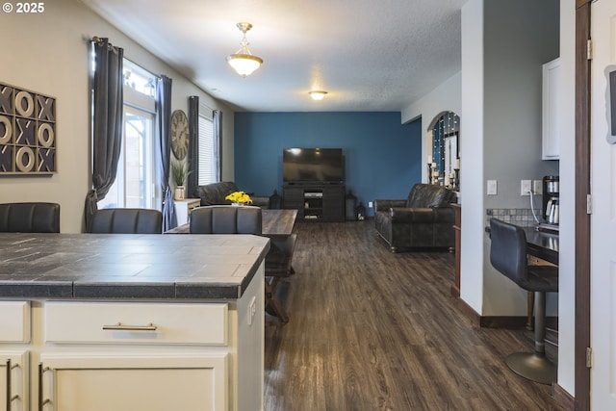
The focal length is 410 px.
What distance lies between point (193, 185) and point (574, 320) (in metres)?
5.92

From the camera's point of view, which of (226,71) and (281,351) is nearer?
(281,351)

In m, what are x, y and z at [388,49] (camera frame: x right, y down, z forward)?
(1.02, -1.98, 5.17)

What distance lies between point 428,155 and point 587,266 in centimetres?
714

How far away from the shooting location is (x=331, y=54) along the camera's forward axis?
5.35m

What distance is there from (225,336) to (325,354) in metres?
1.74

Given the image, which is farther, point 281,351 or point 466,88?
point 466,88

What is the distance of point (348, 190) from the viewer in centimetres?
1059

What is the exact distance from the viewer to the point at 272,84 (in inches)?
282

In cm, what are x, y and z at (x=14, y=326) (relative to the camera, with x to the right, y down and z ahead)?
(-83, 34, 116)

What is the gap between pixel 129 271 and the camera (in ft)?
4.12

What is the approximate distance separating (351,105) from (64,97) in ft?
22.5

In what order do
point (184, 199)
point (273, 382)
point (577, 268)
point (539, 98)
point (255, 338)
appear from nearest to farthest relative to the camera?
point (255, 338)
point (577, 268)
point (273, 382)
point (539, 98)
point (184, 199)

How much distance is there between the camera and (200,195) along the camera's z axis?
22.2ft

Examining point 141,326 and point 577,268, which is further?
point 577,268

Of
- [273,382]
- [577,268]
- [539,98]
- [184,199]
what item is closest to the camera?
[577,268]

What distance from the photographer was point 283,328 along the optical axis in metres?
3.20

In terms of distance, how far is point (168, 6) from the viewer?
3773 millimetres

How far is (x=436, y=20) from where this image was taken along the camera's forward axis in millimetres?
4152

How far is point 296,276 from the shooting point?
15.8ft

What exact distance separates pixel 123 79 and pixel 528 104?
159 inches

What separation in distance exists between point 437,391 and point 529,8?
2.91m

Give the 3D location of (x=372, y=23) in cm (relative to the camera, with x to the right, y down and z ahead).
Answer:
(67, -189, 422)
